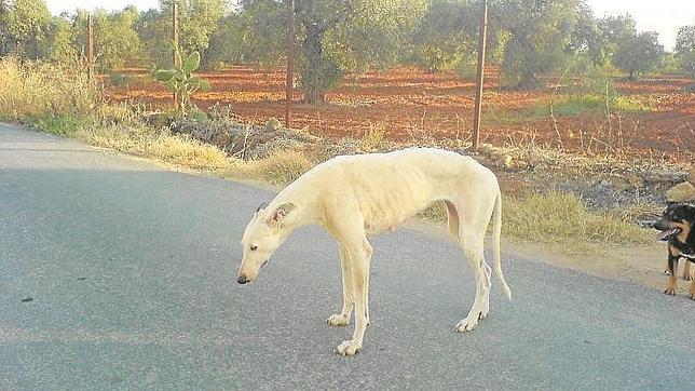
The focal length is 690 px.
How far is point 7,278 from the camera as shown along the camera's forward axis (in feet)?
18.7

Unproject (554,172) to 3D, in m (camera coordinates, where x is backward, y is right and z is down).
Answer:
(-10.70, 3.18, -0.36)

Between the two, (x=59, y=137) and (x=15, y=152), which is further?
(x=59, y=137)

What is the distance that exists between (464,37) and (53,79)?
24342 mm

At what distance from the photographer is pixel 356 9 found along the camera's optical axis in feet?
74.2

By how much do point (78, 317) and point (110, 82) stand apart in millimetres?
31534

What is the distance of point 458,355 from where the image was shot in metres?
4.37

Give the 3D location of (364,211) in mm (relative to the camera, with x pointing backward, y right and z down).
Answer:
(-4527, 109, 102)

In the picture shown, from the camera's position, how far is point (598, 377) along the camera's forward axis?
13.5 ft

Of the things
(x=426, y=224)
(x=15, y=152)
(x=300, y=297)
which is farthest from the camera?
(x=15, y=152)

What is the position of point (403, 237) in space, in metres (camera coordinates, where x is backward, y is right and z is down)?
(-7.46, 0.60, 0.45)

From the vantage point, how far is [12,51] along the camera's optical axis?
1148 inches

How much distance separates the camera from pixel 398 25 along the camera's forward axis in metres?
24.1

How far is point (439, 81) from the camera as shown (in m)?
44.7

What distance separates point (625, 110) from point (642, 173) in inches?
590

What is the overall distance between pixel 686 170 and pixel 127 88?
27647mm

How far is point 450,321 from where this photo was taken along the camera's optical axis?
196 inches

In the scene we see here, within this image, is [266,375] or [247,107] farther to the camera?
[247,107]

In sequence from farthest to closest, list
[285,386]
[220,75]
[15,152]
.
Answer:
[220,75] → [15,152] → [285,386]

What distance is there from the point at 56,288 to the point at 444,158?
3.19m

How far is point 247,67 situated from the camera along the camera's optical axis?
173 ft

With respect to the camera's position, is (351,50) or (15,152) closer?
(15,152)

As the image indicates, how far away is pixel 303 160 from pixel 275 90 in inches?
945
